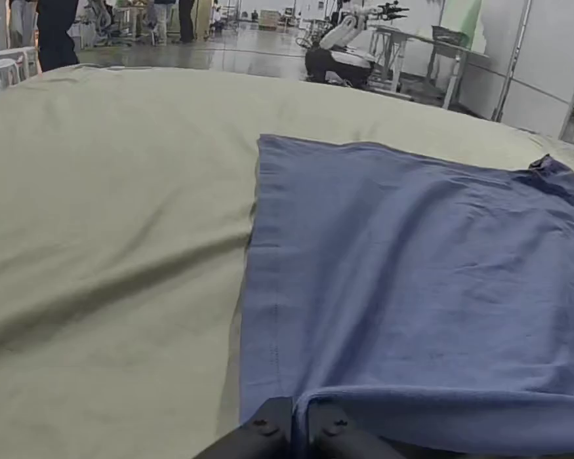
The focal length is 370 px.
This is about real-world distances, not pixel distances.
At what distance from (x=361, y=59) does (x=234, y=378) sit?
4.196m

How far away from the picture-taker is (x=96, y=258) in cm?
24.4

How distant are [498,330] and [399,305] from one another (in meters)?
0.069

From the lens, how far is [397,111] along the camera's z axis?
861 millimetres

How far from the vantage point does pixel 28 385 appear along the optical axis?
5.95 inches

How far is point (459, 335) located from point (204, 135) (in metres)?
0.413

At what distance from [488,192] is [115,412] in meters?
0.469

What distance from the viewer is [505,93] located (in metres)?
3.133

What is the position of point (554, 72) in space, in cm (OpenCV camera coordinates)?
(220.4, -133.3, 239.5)

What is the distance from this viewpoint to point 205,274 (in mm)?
247

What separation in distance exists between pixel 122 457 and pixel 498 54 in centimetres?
426.8

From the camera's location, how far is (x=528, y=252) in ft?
1.039

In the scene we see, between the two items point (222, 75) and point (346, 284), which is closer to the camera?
point (346, 284)

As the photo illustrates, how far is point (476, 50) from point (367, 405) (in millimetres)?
4058

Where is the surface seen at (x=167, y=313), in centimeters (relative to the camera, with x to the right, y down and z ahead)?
(-7.2, 5.0, 21.2)

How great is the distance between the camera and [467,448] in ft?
0.424

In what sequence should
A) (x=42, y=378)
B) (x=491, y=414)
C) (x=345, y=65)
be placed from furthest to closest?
(x=345, y=65)
(x=42, y=378)
(x=491, y=414)

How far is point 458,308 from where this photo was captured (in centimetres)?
22.5

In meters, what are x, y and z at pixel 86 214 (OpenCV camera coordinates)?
(-0.172, -0.014, 0.292)

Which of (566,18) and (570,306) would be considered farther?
(566,18)

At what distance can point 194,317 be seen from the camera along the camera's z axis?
0.214m

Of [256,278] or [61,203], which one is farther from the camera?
[61,203]

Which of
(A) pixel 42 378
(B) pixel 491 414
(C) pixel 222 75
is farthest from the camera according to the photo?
(C) pixel 222 75
